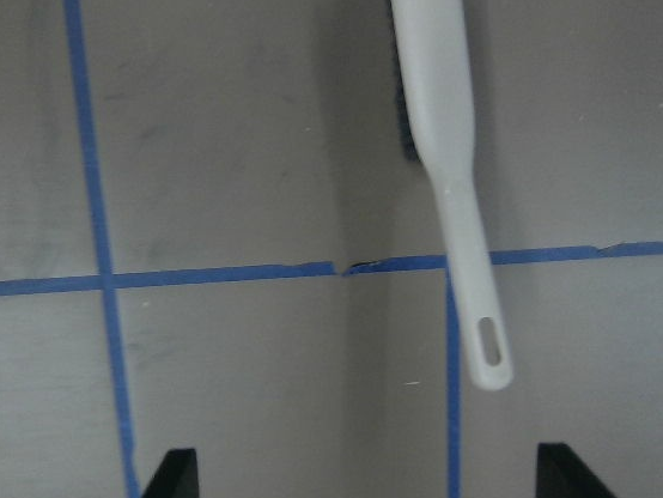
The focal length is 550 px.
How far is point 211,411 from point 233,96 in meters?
0.220

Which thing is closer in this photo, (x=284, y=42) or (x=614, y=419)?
(x=284, y=42)

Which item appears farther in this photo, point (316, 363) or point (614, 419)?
point (614, 419)

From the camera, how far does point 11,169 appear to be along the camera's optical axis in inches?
13.94

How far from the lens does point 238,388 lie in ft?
1.298

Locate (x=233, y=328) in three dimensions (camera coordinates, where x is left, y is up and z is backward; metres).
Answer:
(0.068, -0.056, -0.388)

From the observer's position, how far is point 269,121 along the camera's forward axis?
0.367 m

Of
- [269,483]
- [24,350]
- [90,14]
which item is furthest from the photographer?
[269,483]

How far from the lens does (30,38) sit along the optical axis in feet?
1.123

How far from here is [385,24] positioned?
36.4 cm

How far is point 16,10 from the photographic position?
339 mm

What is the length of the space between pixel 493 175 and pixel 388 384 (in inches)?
6.65

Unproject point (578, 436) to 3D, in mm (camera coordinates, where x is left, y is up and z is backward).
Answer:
(-193, -146, -431)

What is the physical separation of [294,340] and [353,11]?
0.226m

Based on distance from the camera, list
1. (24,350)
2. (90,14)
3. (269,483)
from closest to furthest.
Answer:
(90,14)
(24,350)
(269,483)

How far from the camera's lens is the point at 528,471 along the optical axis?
0.432m

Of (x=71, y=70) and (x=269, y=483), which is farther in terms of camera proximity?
(x=269, y=483)

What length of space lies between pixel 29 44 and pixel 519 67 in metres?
0.318

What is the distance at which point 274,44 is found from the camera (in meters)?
0.359

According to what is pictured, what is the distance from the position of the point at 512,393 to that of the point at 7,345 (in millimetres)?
363

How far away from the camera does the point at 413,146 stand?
0.379 meters

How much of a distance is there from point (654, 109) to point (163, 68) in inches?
13.35

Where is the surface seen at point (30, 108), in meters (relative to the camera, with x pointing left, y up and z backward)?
(0.191, 0.089, -0.349)
